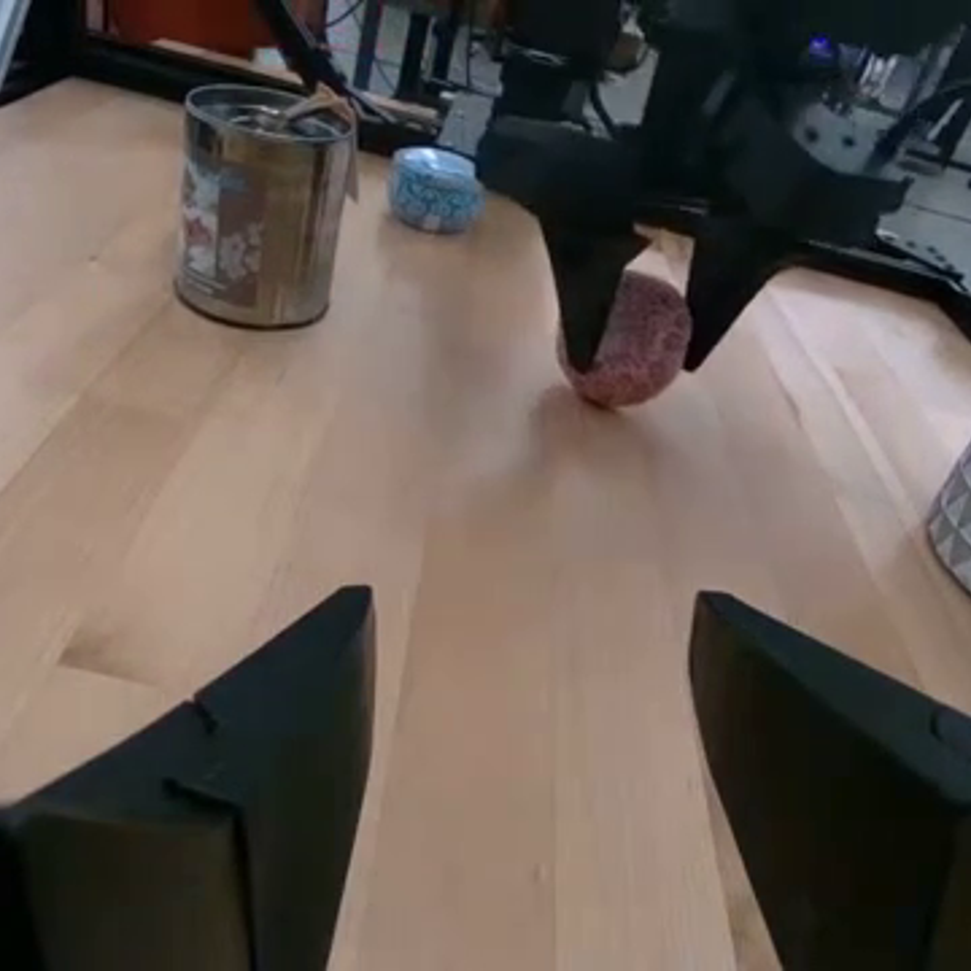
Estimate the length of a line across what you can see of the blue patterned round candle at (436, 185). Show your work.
Actual span ≈ 5.1 cm
Endpoints: (436, 149), (436, 230)
Span in pixels = 230 - 149 = 81 px
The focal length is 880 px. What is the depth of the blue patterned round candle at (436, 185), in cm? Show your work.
Depth = focal length · actual span / span in pixels = 880 · 5.1 / 81 = 55.4 cm
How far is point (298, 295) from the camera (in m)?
0.417
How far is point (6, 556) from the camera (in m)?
0.267
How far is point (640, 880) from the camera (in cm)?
23.0
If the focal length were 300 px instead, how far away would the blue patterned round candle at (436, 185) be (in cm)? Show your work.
Depth = focal length · actual span / span in pixels = 300 · 5.1 / 81 = 18.9 cm
